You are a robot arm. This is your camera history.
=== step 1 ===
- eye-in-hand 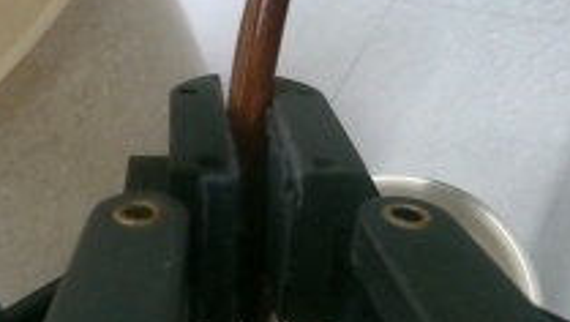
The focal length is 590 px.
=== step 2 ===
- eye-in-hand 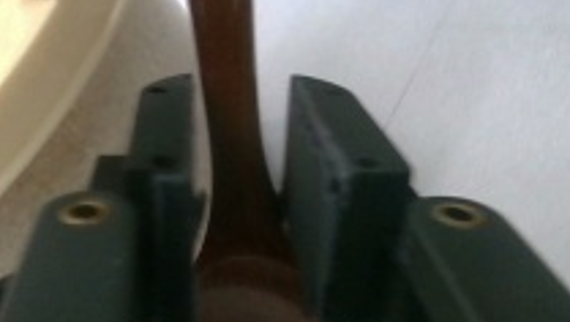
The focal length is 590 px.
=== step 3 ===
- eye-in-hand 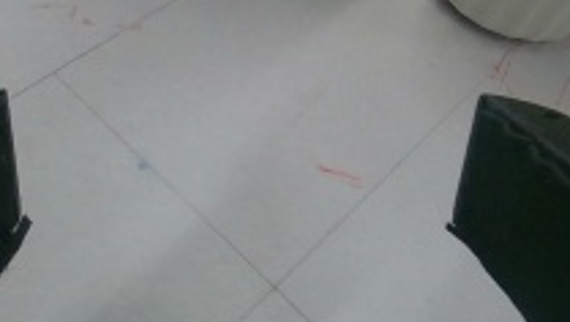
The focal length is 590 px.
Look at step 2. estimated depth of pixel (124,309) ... 62 millimetres.
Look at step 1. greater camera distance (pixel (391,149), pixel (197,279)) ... Pixel (391,149).
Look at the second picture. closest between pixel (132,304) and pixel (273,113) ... Pixel (132,304).
